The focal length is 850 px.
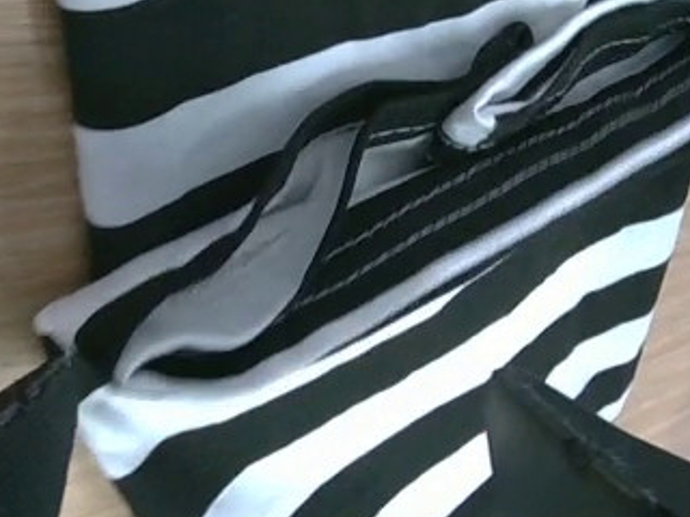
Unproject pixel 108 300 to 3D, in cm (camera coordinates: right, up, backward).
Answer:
(-3.9, -0.7, -13.9)

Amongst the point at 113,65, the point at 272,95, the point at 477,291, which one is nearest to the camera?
the point at 113,65

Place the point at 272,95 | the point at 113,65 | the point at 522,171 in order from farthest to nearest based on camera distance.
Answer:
the point at 522,171
the point at 272,95
the point at 113,65

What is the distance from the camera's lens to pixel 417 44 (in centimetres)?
15.9

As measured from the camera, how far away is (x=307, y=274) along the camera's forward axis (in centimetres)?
14.7

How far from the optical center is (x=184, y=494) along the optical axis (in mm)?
172

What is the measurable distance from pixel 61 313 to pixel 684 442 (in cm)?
39.7

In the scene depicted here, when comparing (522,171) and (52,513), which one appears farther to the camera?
(522,171)

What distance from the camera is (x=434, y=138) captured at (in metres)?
0.163

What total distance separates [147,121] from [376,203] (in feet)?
0.156

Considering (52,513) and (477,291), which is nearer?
(52,513)

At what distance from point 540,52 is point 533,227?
3.4 centimetres

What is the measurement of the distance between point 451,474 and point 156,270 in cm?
12.6

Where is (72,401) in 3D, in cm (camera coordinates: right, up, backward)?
(-4.7, -2.5, -14.3)

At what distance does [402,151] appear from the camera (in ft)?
0.532

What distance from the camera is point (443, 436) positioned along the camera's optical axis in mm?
226

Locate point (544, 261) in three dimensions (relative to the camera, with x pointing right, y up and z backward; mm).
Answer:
(52, -1, -223)

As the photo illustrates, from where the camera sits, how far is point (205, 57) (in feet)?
0.438

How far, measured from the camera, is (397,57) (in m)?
0.158

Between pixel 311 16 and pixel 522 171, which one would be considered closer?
pixel 311 16

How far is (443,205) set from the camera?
6.37 inches

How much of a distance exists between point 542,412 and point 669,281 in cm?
23.3

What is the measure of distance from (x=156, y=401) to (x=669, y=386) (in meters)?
0.306
